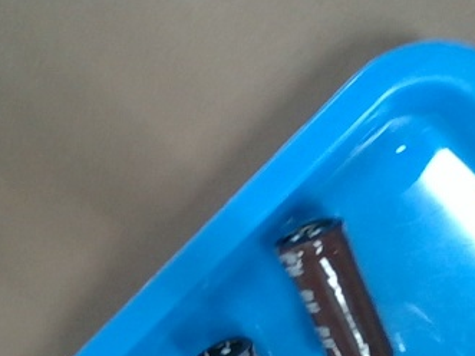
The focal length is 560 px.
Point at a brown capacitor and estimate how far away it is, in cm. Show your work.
Pixel: (316, 256)
Endpoints: (309, 311), (365, 288)
Size in the image = √((365 − 309)² + (311 − 288)²) = 61 px
Physical size ≈ 2.3 cm
Distance = focal length × physical size / size in the image = 560 × 2.3 / 61 = 21.1 cm
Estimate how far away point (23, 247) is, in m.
0.252
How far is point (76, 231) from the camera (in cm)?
24.7
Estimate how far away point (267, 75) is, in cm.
22.2
